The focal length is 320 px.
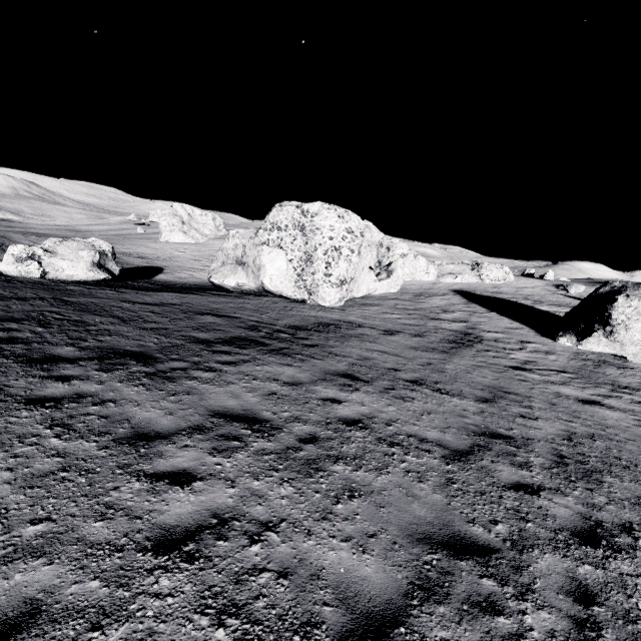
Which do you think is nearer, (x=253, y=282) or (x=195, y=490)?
(x=195, y=490)

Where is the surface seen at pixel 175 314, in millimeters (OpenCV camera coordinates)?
(-6392, -243, 14156)

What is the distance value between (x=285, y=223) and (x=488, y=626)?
22.4 metres

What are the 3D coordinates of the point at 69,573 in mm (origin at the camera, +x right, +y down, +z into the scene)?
(-2373, 2392, 3031)

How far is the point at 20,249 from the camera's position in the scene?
57.2 feet

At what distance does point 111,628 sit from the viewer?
2.67 metres

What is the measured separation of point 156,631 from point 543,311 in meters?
32.3

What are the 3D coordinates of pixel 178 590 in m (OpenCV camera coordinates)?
(-1.35, 2.57, 3.05)

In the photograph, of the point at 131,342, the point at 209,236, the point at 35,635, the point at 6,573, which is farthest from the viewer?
the point at 209,236

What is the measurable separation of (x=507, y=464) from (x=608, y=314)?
18.2 metres

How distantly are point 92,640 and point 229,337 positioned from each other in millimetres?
9695

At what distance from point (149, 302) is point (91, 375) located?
9.94m

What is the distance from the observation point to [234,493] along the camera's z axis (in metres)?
4.38

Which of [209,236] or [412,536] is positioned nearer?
[412,536]

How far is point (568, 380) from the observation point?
13781mm

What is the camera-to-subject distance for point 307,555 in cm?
366

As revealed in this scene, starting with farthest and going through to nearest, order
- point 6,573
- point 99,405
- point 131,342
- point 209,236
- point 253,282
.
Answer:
1. point 209,236
2. point 253,282
3. point 131,342
4. point 99,405
5. point 6,573

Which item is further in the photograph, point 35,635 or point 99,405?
point 99,405

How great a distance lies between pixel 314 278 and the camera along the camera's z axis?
2264 cm

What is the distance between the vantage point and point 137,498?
401 cm

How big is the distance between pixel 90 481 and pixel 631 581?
7.11 metres

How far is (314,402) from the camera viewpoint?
7.64 meters

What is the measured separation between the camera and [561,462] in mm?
6938
